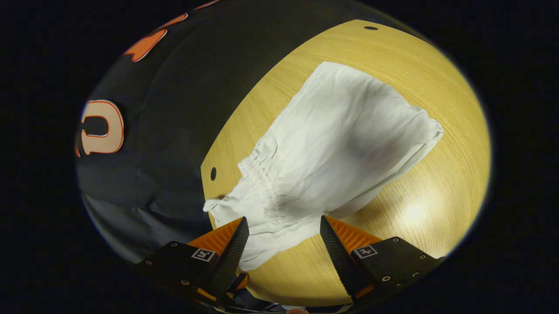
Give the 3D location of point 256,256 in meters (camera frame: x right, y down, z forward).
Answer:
(-0.053, 0.242, 0.238)

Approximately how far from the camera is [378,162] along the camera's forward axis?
117 mm

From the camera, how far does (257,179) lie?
21.7cm

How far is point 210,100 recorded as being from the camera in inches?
14.06

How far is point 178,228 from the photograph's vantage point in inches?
18.73

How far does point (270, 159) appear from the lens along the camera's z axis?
229 millimetres

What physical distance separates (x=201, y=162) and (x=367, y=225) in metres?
0.603

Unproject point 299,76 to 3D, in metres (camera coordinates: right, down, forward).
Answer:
(0.045, -0.229, 0.277)

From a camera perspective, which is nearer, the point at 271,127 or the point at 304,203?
the point at 304,203

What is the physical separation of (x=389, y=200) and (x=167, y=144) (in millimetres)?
586

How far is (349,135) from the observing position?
14.1 cm

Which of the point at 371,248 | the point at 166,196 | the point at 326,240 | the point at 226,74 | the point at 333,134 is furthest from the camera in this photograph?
the point at 166,196

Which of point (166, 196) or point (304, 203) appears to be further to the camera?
point (166, 196)

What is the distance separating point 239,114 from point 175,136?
24.3cm

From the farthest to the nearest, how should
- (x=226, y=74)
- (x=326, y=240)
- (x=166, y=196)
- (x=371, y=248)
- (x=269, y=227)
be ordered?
1. (x=166, y=196)
2. (x=226, y=74)
3. (x=269, y=227)
4. (x=326, y=240)
5. (x=371, y=248)

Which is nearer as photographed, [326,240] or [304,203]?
[326,240]

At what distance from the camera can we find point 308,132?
7.64 inches

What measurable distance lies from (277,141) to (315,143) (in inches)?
2.97

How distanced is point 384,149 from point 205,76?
1.458 ft

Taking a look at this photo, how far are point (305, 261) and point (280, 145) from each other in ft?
0.786

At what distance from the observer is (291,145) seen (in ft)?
0.709

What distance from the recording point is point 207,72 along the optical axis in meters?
0.278

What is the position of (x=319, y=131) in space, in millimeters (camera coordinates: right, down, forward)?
(52, -44, 180)
